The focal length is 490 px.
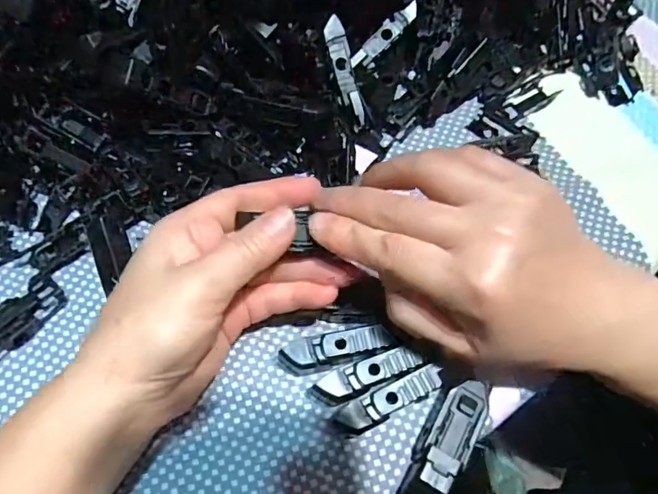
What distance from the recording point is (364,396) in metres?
0.225

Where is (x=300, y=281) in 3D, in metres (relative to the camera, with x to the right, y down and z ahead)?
(-0.014, 0.016, 0.231)

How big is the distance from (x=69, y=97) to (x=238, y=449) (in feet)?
0.710

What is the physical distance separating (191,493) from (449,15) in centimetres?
32.2

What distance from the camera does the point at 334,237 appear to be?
21.0 cm

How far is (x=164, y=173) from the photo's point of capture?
0.898ft

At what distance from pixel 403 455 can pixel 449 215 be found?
0.119m

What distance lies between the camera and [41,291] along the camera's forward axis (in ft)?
0.850

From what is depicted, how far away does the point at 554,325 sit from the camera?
0.192m

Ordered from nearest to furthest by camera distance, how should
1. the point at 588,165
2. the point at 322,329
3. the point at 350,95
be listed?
the point at 322,329 < the point at 350,95 < the point at 588,165

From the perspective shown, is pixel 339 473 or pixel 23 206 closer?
pixel 339 473

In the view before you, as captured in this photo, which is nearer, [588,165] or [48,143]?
[48,143]

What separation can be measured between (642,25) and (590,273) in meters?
0.274

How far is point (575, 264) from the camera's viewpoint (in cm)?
19.5

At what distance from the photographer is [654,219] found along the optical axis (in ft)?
1.009

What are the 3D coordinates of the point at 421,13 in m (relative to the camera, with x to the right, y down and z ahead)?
(0.060, -0.151, 0.318)

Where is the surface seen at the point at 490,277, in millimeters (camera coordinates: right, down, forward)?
(58, 11, 177)

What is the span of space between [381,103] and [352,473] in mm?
221

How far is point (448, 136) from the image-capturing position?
31.9cm

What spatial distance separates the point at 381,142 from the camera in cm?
31.1

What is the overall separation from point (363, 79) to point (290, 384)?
0.653ft

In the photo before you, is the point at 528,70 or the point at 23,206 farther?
the point at 528,70

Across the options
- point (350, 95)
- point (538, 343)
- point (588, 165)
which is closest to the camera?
point (538, 343)
